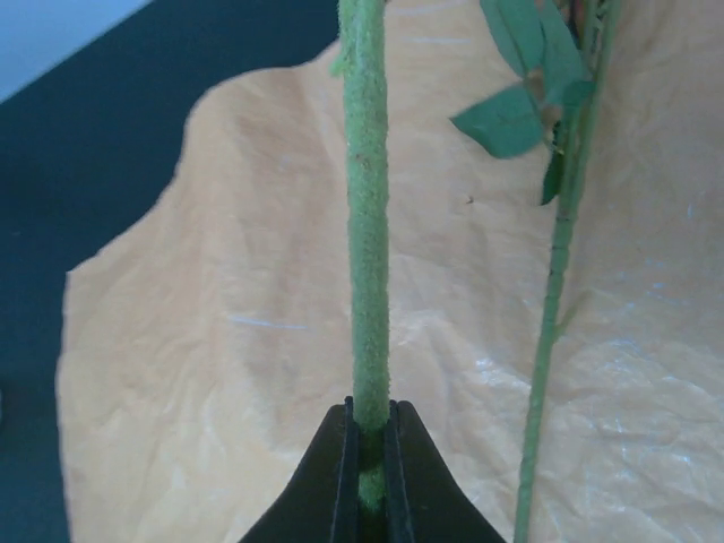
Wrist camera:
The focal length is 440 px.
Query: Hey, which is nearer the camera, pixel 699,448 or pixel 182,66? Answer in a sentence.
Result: It's pixel 699,448.
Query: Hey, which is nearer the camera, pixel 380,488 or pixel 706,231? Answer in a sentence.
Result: It's pixel 380,488.
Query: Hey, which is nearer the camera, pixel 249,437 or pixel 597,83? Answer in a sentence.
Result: It's pixel 597,83.
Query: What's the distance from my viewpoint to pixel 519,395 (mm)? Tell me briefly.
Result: Looks like 165 mm.
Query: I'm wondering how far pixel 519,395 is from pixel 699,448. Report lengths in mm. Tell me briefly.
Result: Around 55 mm.
